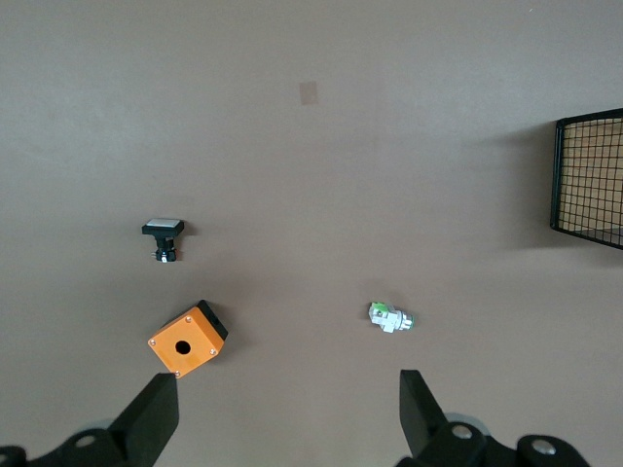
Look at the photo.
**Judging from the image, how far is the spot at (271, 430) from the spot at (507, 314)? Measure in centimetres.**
That's roughly 42.8 cm.

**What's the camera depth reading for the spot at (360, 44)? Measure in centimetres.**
50.3 cm from the camera.

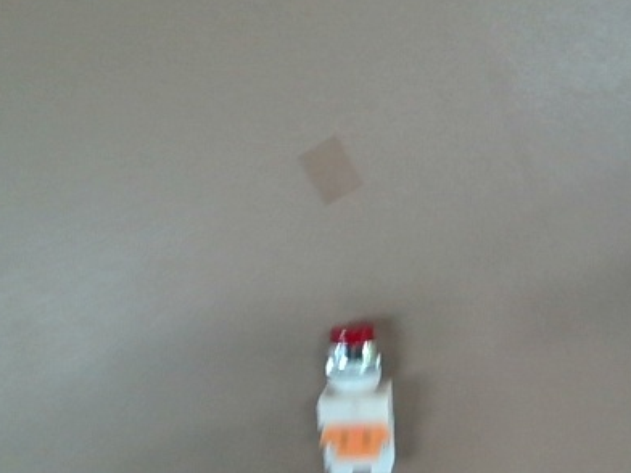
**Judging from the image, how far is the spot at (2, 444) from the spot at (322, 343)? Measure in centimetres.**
That's roughly 20.4 cm.

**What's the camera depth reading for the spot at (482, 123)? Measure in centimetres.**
31.6 cm from the camera.

